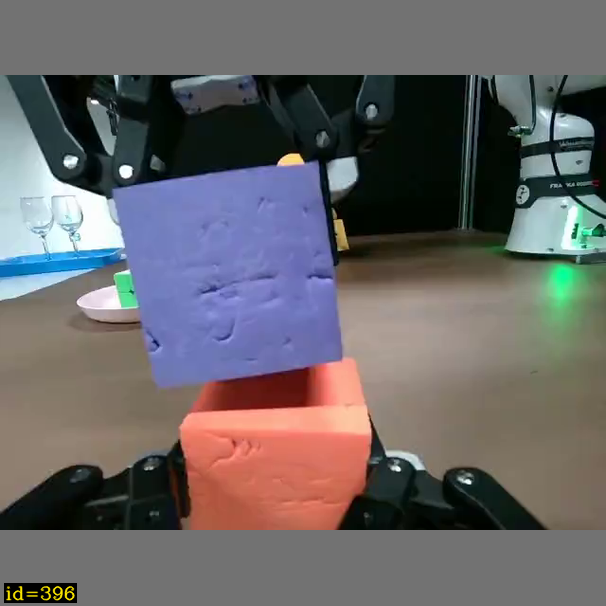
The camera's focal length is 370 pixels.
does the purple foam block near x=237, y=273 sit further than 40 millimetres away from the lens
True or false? True.
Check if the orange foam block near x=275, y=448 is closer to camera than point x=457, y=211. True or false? True.
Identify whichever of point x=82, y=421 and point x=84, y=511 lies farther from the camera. Point x=82, y=421.
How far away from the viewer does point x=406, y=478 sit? 98 millimetres.
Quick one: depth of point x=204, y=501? 108 millimetres.
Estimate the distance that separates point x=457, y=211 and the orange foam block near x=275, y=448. 1429 millimetres.
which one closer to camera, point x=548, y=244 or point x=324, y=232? Point x=324, y=232.
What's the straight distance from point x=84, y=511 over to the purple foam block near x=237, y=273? 74 millimetres.
